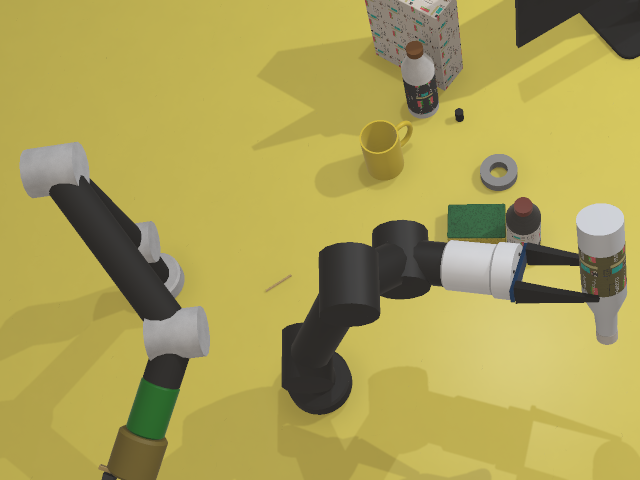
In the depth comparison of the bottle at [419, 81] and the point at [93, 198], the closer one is the point at [93, 198].
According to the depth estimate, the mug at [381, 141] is 2.01 m from the camera.
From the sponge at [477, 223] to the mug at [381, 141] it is 0.24 m.
